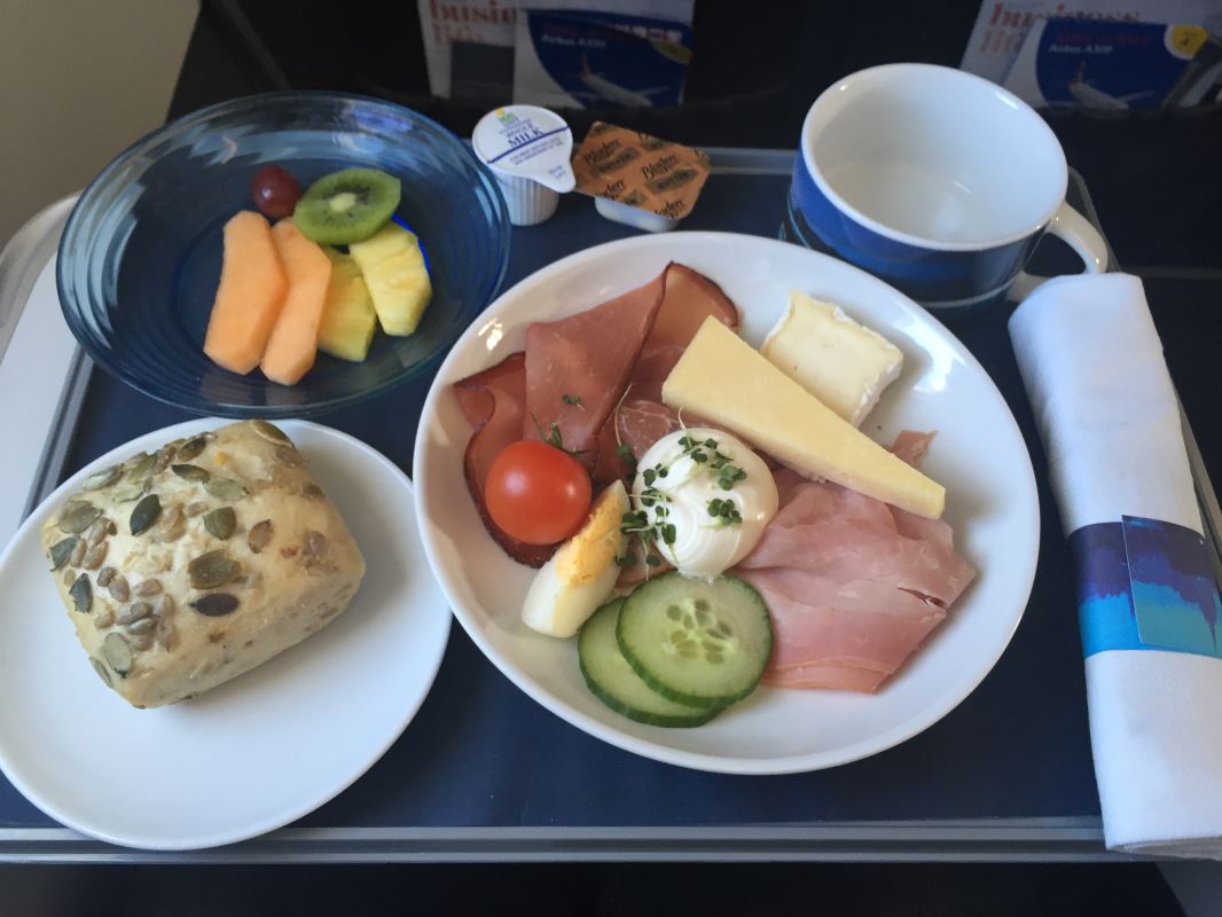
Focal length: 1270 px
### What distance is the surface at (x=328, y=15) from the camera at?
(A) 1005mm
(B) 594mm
B

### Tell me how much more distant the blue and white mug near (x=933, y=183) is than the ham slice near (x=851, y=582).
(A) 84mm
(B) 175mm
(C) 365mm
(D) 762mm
A

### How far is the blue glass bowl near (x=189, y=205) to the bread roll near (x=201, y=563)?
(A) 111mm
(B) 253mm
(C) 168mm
C

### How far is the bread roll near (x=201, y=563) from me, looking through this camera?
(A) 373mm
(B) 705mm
A

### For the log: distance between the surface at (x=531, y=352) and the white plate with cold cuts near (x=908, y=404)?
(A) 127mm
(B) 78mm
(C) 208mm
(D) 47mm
A

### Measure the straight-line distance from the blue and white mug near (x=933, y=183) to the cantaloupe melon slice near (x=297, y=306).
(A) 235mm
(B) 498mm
A

